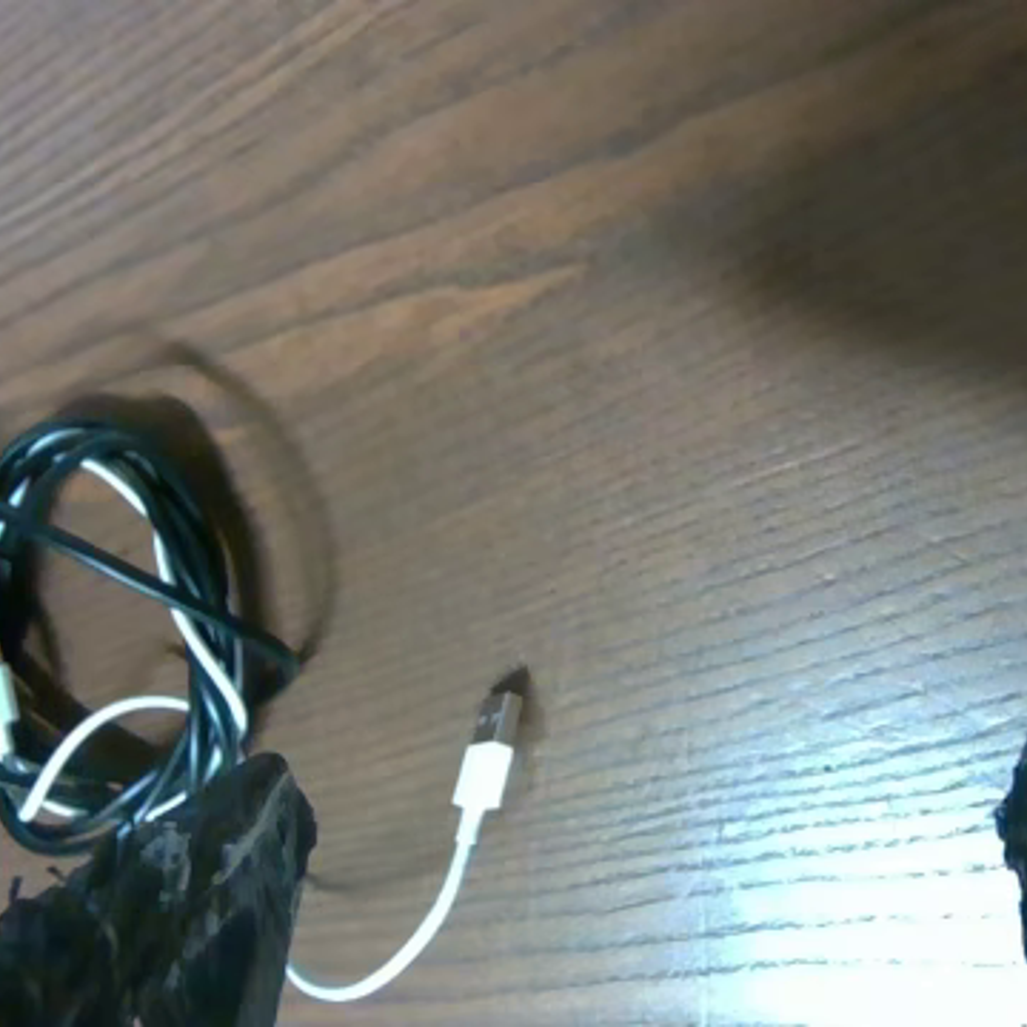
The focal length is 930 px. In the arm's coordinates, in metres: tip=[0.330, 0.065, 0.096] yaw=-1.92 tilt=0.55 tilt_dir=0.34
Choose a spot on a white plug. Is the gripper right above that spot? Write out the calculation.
White plug: pixel (492, 748)
Where the gripper would land: (820, 668)
Error right in the image ≈ -0.076 m
Error up in the image ≈ -0.025 m
Image right, in the arm's axes = (cos(yaw), sin(yaw)) = (cos(-1.92), sin(-1.92)) = (-0.342, -0.940)
Image up, in the arm's axes = (-sin(yaw), cos(yaw)) = (0.940, -0.342)
Move = error right * image right + error up * image up = -0.076 * (-0.342, -0.940) + (-0.025) * (0.940, -0.342) = (0.002, 0.080) m
Target = tip + move = (0.330, 0.065) + (0.002, 0.080) = (0.332, 0.145) m
Length of the move = sqrt(0.002^2 + 0.080^2) = 0.080 m
Lined up (within 0.02 m)? 0.080 >= 0.02, so no
